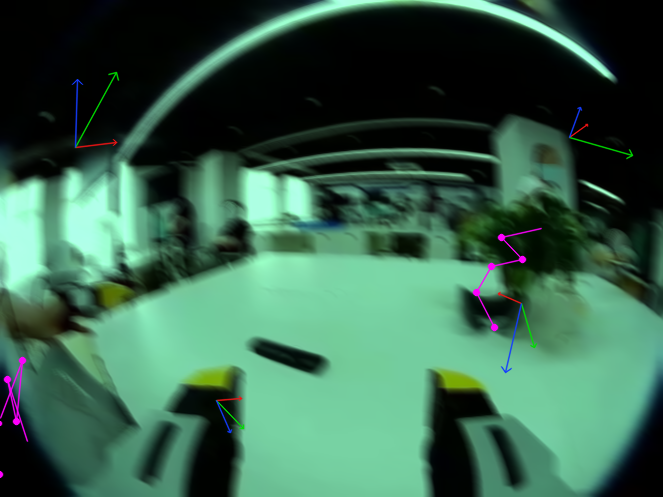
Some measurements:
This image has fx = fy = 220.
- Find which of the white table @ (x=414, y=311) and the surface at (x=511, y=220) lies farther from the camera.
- The white table @ (x=414, y=311) sits farther back.
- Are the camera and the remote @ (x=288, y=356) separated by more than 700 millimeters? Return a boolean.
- false
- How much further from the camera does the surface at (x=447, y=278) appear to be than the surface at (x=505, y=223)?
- The gap is 367 millimeters.
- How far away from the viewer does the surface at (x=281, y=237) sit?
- About 3243 millimeters.
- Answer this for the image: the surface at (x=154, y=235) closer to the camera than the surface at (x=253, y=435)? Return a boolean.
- false
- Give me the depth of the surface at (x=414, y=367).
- Estimated at 319 millimeters.
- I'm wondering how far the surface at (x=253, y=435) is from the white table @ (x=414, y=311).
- The distance is about 457 millimeters.
